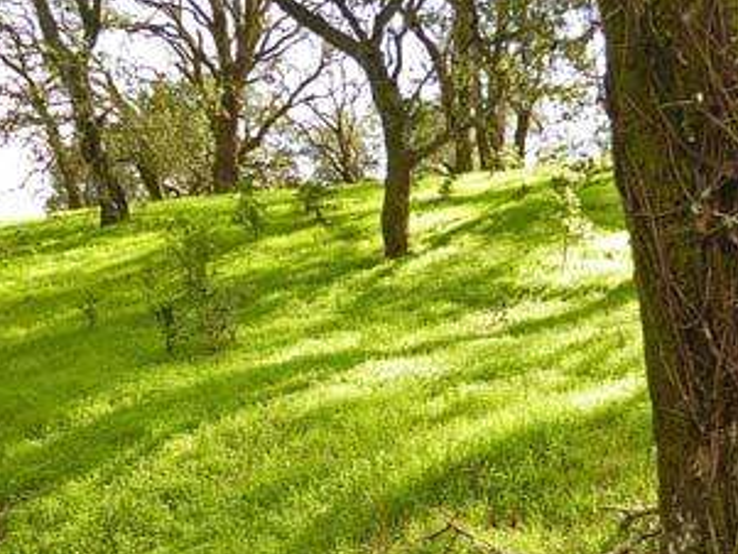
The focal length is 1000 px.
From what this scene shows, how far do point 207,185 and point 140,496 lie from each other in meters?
33.5

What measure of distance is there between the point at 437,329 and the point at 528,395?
18.8 feet

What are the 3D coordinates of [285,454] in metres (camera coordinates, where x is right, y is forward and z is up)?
(-1.02, 12.22, -2.18)

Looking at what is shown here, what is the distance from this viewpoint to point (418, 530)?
917 centimetres

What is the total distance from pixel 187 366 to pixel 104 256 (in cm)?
1183

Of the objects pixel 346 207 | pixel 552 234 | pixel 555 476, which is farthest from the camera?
pixel 346 207

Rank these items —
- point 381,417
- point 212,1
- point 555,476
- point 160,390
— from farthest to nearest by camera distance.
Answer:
point 212,1 > point 160,390 > point 381,417 > point 555,476

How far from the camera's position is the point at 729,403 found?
5376mm

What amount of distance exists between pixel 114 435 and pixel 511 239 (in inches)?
540

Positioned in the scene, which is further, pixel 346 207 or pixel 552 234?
pixel 346 207

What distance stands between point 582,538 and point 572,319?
9.73m

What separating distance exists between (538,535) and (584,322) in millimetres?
9132

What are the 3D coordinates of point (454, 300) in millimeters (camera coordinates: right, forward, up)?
(1755, 20716, -480)

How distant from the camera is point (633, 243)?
5577 mm

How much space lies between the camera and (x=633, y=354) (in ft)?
46.5

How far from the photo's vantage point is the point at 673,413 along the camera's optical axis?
5607 millimetres

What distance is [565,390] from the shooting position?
12674 mm

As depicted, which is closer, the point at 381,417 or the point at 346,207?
the point at 381,417

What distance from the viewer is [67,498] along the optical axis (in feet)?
41.2

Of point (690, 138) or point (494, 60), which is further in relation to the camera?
point (494, 60)

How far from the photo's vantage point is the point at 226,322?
755 inches

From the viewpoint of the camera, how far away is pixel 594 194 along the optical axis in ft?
96.0

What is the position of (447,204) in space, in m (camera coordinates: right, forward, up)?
(2.39, 30.94, 2.22)
